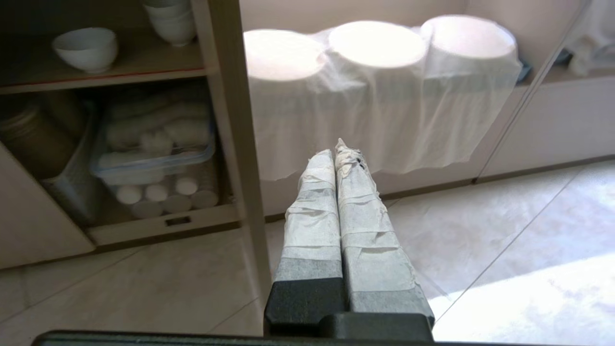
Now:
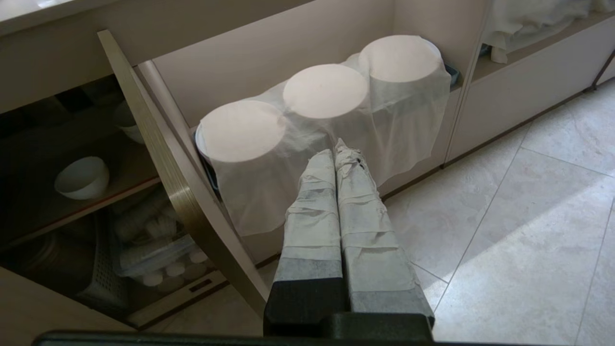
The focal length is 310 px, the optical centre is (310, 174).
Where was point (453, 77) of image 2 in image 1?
[524, 70]
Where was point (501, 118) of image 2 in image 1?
[555, 146]
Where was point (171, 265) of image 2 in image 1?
[154, 186]
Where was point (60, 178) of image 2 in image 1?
[63, 37]
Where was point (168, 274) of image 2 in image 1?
[147, 196]
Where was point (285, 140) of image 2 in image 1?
[320, 74]
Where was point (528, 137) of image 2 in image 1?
[577, 179]
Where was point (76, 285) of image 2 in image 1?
[45, 171]
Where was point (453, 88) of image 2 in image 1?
[519, 84]
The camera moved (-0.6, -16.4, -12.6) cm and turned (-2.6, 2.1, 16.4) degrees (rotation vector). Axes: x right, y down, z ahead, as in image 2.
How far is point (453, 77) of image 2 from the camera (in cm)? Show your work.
Match in image 1: (524, 70)
Lens distortion: small
Corrected for the turn = (524, 70) rotated by (2.6, -2.1, -16.4) degrees = (472, 2)
Shift in y = 2 - 77 = -75 px
Pixels from centre = 2 - 174 = -172 px
Depth = (focal length * move down - pixels from centre * move ahead) / shift = (310 * (-16.4) - (-172) * (-12.6)) / (-75) = (-5084 - 2167.2) / (-75) = -7251.2 / (-75) = 96.7 cm
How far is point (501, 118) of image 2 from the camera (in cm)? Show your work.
Match in image 1: (555, 146)
Lens distortion: small
Corrected for the turn = (555, 146) rotated by (2.6, -2.1, -16.4) degrees = (520, 67)
Shift in y = 67 - 118 = -51 px
Pixels from centre = 67 - 174 = -107 px
Depth = (focal length * move down - pixels from centre * move ahead) / shift = (310 * (-16.4) - (-107) * (-12.6)) / (-51) = (-5084 - 1348.2) / (-51) = -6432.2 / (-51) = 126.1 cm
